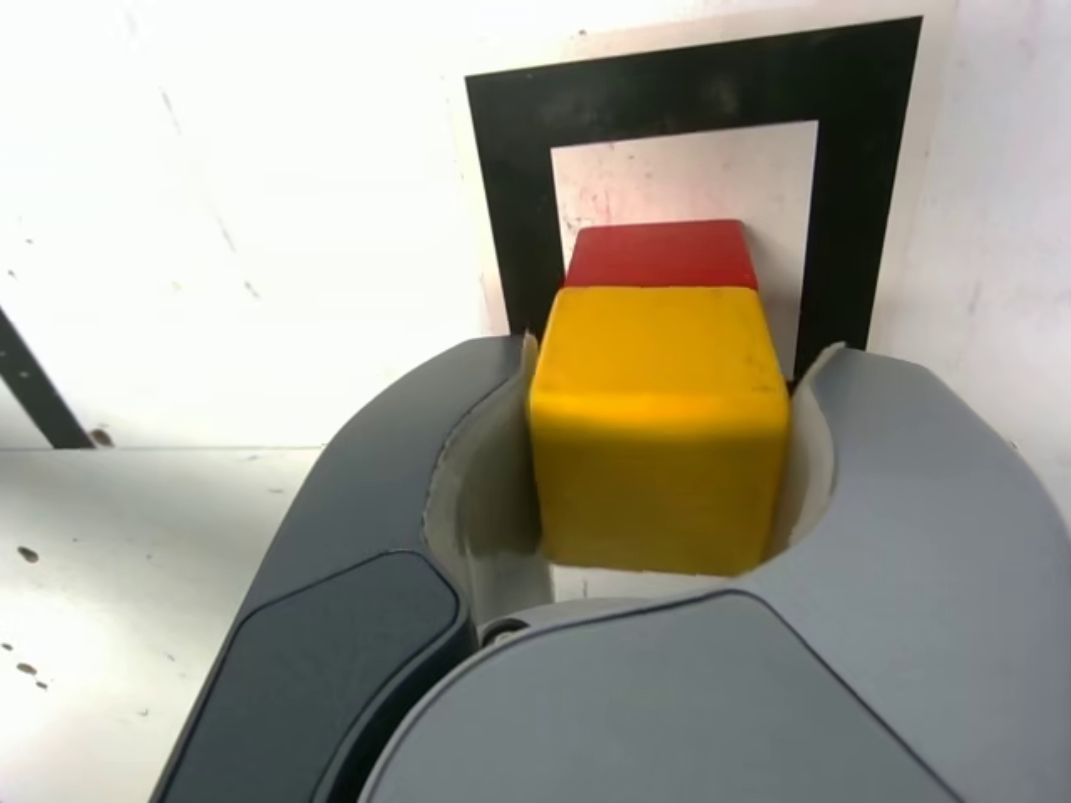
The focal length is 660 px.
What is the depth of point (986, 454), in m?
0.08
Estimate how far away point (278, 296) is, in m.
0.20
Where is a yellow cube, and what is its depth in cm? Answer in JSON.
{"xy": [660, 420], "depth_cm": 9.9}
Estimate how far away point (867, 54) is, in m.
0.14
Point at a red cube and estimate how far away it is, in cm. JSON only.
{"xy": [656, 253], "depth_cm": 14.8}
